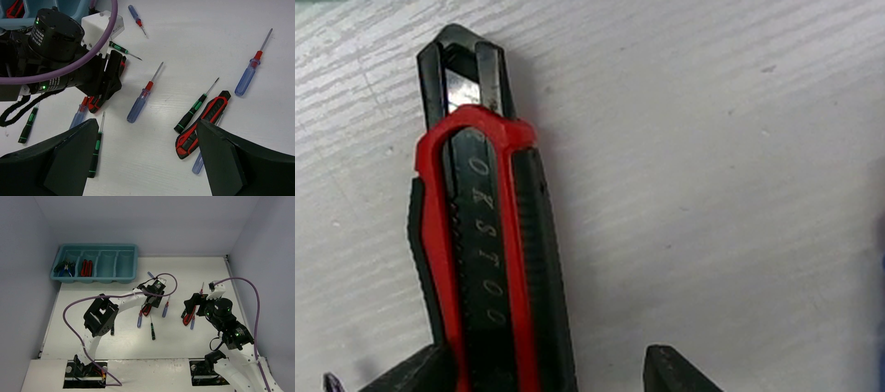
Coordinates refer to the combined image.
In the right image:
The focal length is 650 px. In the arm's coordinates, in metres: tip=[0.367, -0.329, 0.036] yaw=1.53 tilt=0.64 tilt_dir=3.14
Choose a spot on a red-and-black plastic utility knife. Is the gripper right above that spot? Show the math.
Red-and-black plastic utility knife: at (491, 292)
Going straight down, the gripper lands at: (546, 358)
Error right in the picture ≈ -0.011 m
Error up in the picture ≈ 0.018 m
Picture right, in the arm's axes = (cos(yaw), sin(yaw)) = (cos(1.53), sin(1.53)) = (0.041, 0.999)
Picture up, in the arm's axes = (-sin(yaw), cos(yaw)) = (-0.999, 0.041)
Move = error right × picture right + error up × picture up = -0.011 × (0.041, 0.999) + 0.018 × (-0.999, 0.041) = (-0.018, -0.010) m
New position = tip + move = (0.367, -0.329) + (-0.018, -0.010) = (0.349, -0.339) m
Distance to move = √((-0.018)² + (-0.010)²) = 0.021 m
Lined up (within 0.02 m)? 0.021 ≥ 0.02, so no
